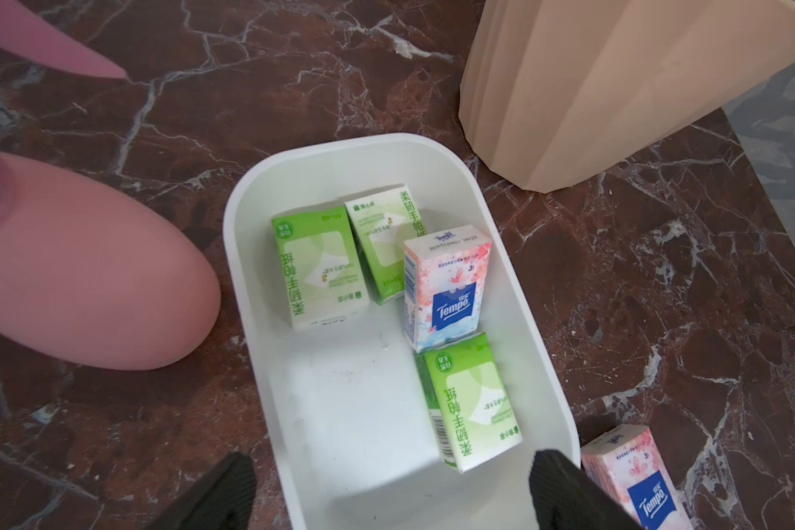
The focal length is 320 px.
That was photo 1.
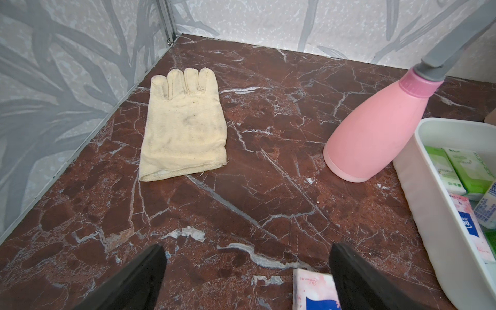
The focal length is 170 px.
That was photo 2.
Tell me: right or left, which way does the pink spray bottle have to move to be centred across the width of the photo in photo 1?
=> Right.
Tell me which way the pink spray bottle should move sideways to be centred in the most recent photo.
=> Left.
